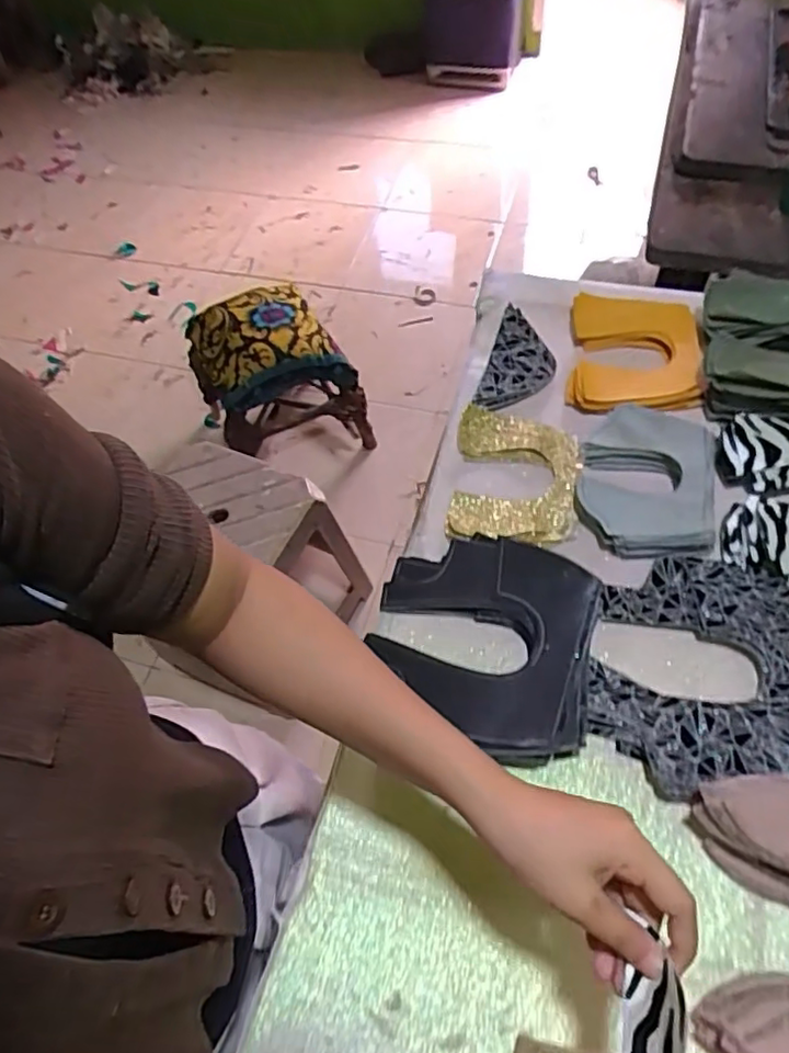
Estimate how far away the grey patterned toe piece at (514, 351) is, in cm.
76.1
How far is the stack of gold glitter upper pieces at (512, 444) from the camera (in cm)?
68.1
